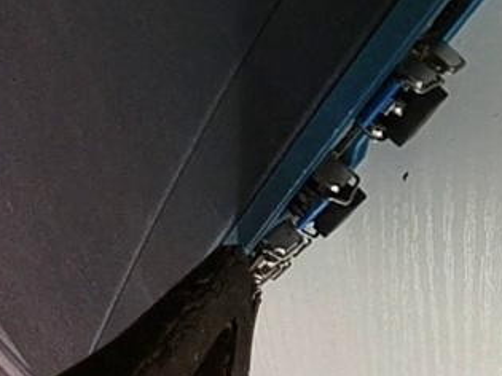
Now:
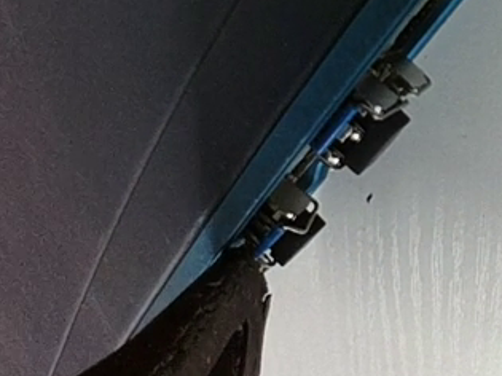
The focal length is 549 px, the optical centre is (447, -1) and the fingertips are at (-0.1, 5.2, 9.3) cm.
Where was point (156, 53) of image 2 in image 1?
[211, 35]
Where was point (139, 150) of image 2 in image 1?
[191, 128]
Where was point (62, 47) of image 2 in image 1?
[116, 32]
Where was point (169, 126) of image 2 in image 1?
[222, 103]
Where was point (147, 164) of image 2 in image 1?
[198, 142]
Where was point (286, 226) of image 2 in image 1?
[330, 197]
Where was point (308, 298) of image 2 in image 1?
[344, 275]
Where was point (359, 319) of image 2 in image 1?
[393, 295]
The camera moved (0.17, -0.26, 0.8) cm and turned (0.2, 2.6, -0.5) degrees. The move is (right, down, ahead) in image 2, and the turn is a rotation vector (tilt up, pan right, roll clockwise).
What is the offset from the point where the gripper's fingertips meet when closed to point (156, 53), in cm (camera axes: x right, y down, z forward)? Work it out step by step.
Same point in image 1: (211, 35)
Lens distortion: too large to triangulate
Depth by eye ≈ 8.5 cm
Right of the camera ≈ -5.0 cm
Down from the camera ≈ 0.9 cm
From the fingertips = (right, down, depth) − fingertips = (-5.0, 0.9, 8.5) − (-0.1, 5.2, 9.3) = (-4.9, -4.3, -0.8) cm
Would the fingertips close on that exact spot? no
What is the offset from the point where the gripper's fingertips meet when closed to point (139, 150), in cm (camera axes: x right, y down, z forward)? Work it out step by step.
Same point in image 1: (191, 128)
Lens distortion: too large to triangulate
Depth by eye ≈ 8.9 cm
Right of the camera ≈ -5.8 cm
Down from the camera ≈ 2.8 cm
From the fingertips = (right, down, depth) − fingertips = (-5.8, 2.8, 8.9) − (-0.1, 5.2, 9.3) = (-5.7, -2.4, -0.4) cm
Would the fingertips close on that exact spot? no
